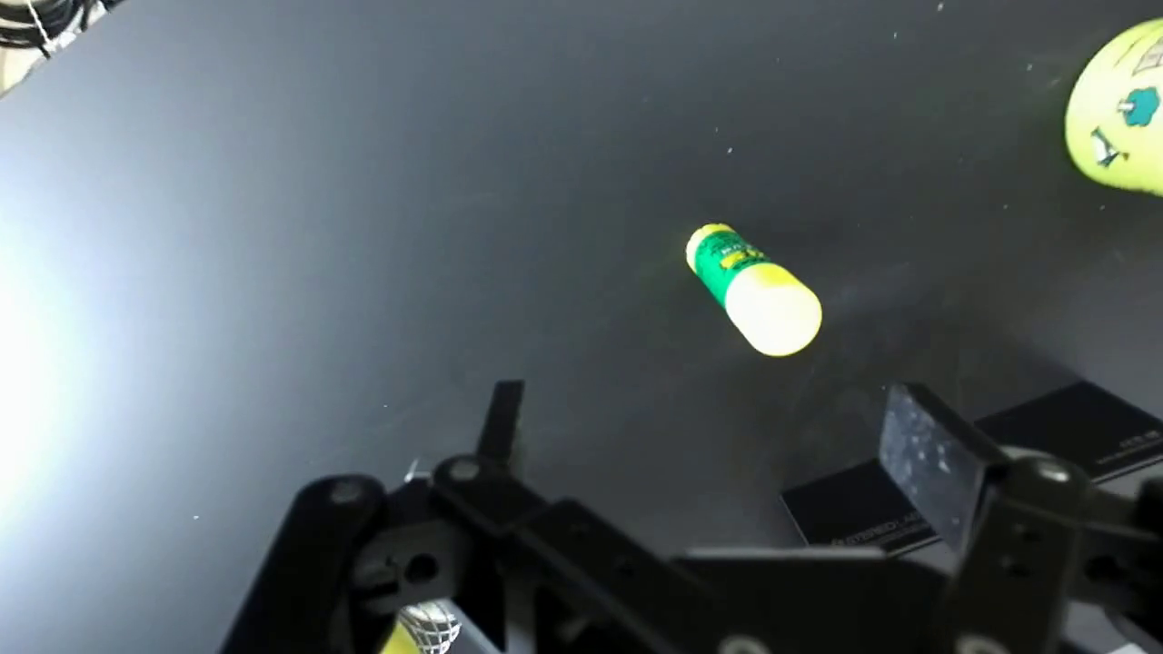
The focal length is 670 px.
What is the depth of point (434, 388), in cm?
38.0
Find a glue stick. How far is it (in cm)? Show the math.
Pixel: (769, 302)
Edge pixels: (727, 312), (775, 264)
Apparent size = √((775 − 727)² + (312 − 264)²) = 68 px
Actual size ≈ 2.7 cm
Distance from the camera = focal length × actual size ÷ apparent size = 670 × 2.7 ÷ 68 = 26.6 cm
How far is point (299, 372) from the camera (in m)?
0.371
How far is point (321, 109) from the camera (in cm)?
32.4
